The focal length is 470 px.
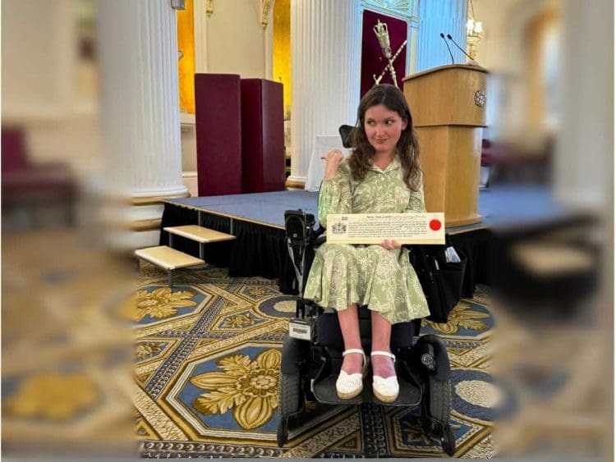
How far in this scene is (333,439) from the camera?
1.68 meters

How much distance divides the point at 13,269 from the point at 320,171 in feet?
18.3

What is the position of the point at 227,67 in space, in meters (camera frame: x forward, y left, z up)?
(7.85, 1.34, 2.72)

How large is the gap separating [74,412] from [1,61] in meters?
0.28

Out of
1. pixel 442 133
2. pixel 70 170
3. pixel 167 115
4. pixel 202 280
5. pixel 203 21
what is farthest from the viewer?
pixel 203 21

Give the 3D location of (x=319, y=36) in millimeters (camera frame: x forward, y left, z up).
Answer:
(6090, -143, 2509)

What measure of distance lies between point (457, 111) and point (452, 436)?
1991 millimetres

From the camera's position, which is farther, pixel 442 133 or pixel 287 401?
pixel 442 133

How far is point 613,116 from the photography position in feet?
1.16

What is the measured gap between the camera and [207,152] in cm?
548

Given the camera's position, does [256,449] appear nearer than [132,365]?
No

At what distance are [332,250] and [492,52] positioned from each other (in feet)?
4.29

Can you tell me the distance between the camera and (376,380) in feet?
4.91

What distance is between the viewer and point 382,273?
160cm

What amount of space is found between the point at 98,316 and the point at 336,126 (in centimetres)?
604

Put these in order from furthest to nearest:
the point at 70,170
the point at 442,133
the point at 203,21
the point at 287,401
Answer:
the point at 203,21 → the point at 442,133 → the point at 287,401 → the point at 70,170

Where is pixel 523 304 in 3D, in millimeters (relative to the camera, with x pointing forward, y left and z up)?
(370, -169, -57)

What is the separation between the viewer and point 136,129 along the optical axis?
0.44m

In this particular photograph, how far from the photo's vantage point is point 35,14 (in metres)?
0.36

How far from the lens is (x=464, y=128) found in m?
3.04

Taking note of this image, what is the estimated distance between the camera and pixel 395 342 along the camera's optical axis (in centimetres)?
170

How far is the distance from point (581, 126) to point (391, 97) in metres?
1.38

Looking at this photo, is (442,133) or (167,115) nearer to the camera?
(442,133)
